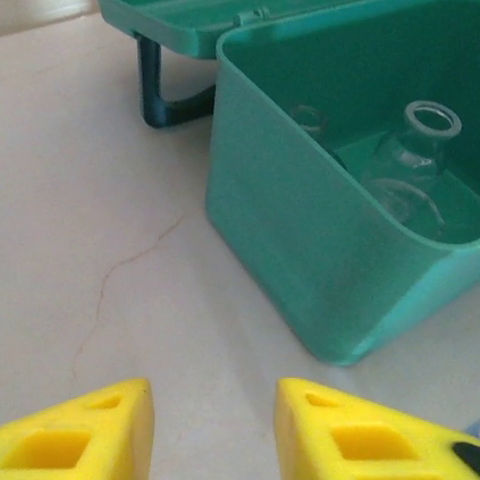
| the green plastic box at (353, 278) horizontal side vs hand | right |
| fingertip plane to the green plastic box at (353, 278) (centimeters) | 9.6 |
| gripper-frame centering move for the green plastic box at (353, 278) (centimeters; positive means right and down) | [6.1, 2.8] |
